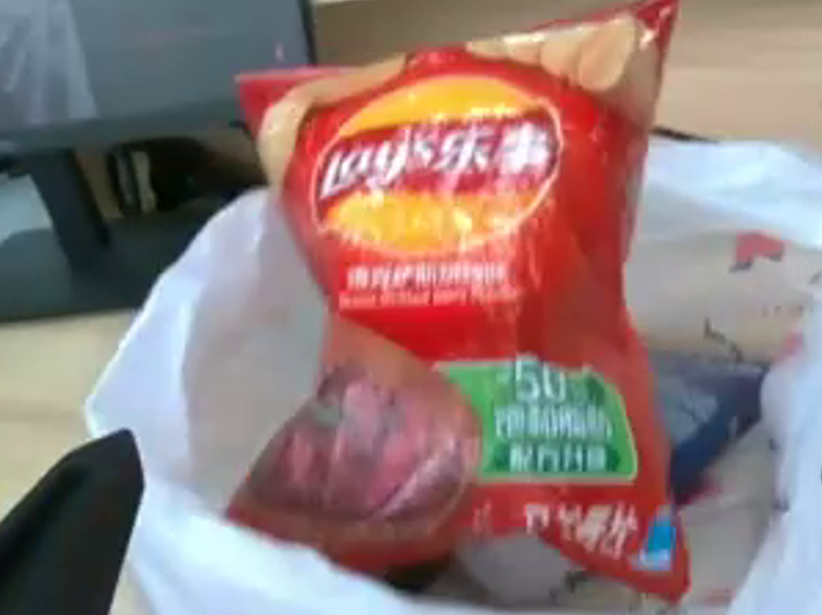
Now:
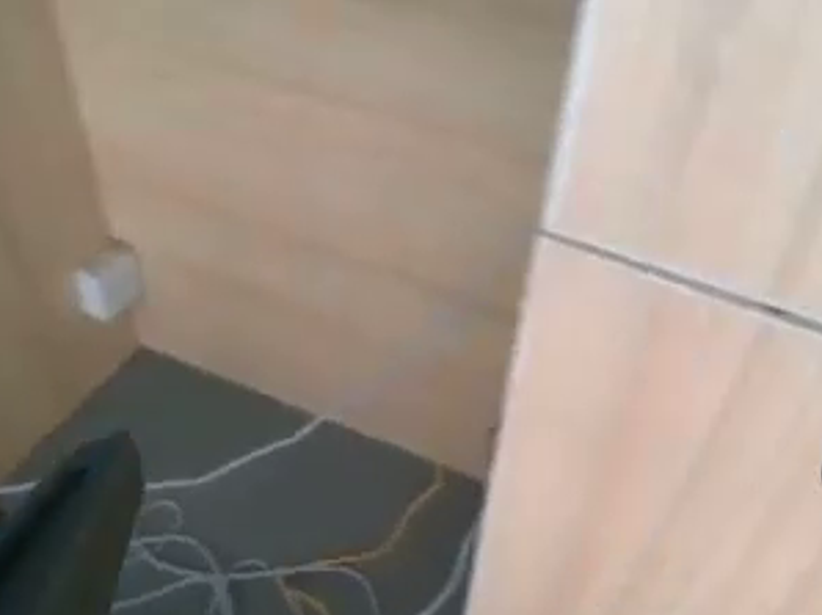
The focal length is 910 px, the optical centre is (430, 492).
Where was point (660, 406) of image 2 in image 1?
out of view
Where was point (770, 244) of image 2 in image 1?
out of view
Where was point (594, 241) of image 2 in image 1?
out of view
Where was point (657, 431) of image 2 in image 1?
out of view
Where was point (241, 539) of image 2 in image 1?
out of view
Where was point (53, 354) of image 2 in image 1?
out of view
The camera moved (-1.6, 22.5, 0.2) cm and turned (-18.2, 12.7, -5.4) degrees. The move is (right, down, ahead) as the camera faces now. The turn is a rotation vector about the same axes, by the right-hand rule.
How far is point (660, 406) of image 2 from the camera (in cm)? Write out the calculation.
In image 1: out of view, so can't triangulate
Estimated depth ≈ 39.5 cm
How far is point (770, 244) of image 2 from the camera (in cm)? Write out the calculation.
In image 1: out of view, so can't triangulate
Estimated depth ≈ 32.0 cm
